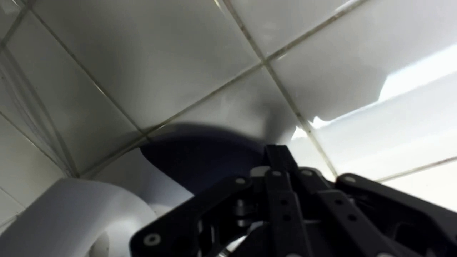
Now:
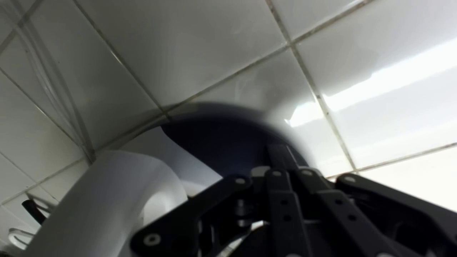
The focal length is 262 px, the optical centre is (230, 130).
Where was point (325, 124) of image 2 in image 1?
[308, 142]
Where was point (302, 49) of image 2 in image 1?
[276, 66]
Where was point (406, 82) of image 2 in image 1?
[388, 97]
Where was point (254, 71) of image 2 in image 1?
[230, 90]
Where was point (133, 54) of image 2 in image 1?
[108, 77]
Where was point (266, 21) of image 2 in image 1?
[237, 40]
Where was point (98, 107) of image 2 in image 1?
[78, 131]
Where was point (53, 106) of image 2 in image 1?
[35, 131]
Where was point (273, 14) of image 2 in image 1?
[244, 32]
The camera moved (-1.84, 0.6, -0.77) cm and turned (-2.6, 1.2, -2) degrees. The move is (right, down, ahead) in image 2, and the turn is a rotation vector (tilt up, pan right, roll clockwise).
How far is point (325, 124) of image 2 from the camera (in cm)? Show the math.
In image 1: (308, 142)
Lens distortion: small
Without the rotation = (308, 142) rotated by (2.6, -1.2, 2) degrees = (302, 133)
Disparity in x = 302 - 325 = -23 px
Pixels from centre = 302 - 230 = 72 px
Depth = (focal length * move right - pixels from centre * move ahead) / disparity = (262 * (-1.84) - 72 * (-0.77)) / (-23) = (-482.08 - (-55.44)) / (-23) = -426.64 / (-23) = 18.5 cm
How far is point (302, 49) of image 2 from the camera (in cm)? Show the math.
In image 1: (276, 66)
Lens distortion: small
Without the rotation = (276, 66) rotated by (2.6, -1.2, 2) degrees = (273, 55)
Disparity in x = 273 - 302 = -29 px
Pixels from centre = 273 - 230 = 43 px
Depth = (focal length * move right - pixels from centre * move ahead) / disparity = (262 * (-1.84) - 43 * (-0.77)) / (-29) = (-482.08 - (-33.11)) / (-29) = -448.97 / (-29) = 15.5 cm
